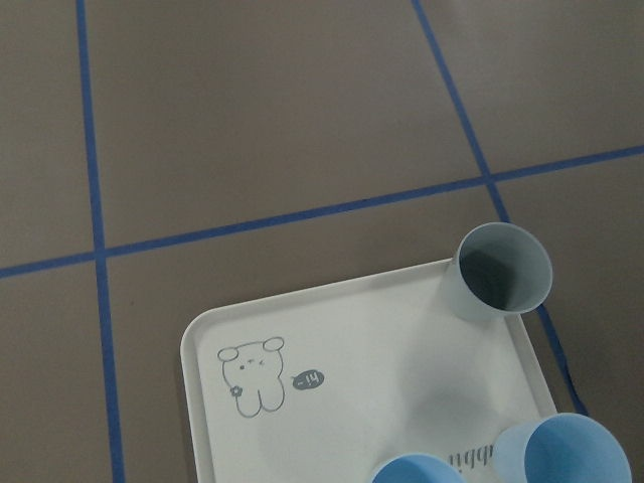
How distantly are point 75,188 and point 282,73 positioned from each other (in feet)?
0.83

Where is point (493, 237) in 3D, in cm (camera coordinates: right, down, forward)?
(14.6, -0.5, 40.0)

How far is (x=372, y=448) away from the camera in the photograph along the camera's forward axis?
39.8cm

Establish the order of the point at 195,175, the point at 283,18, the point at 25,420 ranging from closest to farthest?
the point at 25,420 → the point at 195,175 → the point at 283,18

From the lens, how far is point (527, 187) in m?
0.50

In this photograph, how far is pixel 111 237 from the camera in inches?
17.94

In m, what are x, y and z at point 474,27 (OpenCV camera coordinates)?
(0.185, -0.264, 0.569)

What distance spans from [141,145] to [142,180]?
0.137ft

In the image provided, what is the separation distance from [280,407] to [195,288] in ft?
0.44

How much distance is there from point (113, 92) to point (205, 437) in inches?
14.78

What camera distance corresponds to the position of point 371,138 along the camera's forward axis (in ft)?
1.67

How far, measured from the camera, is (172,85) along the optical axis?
20.51 inches

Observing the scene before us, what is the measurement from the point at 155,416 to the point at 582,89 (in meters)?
0.57

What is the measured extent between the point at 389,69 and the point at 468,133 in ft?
0.39

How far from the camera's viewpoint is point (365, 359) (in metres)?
0.42

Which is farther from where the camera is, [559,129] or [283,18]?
[283,18]

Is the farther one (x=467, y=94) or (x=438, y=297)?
(x=467, y=94)

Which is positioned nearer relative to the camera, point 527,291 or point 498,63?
point 527,291

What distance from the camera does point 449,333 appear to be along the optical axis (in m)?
0.43

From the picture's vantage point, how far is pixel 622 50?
56.7cm

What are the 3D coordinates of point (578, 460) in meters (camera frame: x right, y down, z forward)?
(0.198, 0.168, 0.361)

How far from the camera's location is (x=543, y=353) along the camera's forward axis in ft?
1.43

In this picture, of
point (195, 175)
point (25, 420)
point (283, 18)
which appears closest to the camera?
point (25, 420)
